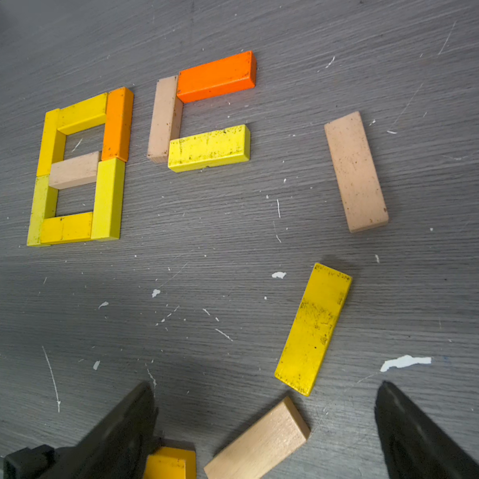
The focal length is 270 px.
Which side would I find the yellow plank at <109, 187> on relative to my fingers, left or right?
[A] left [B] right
A
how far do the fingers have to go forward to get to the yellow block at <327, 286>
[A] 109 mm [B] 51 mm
A
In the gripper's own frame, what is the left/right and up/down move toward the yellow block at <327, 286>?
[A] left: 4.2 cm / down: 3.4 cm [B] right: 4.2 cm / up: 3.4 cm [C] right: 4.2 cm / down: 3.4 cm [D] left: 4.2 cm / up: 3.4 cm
C
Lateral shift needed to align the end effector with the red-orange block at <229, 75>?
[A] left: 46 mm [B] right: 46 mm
A
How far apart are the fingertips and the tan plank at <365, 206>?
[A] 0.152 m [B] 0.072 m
A
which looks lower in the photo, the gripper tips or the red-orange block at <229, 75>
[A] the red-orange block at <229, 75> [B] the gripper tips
B
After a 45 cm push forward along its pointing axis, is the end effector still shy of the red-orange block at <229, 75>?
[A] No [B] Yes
A
